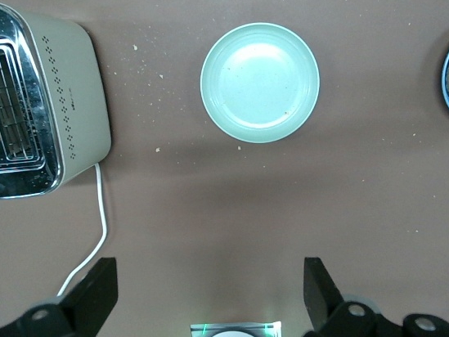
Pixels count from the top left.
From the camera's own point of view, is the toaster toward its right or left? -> left
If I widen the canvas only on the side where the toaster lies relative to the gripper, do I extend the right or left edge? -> left
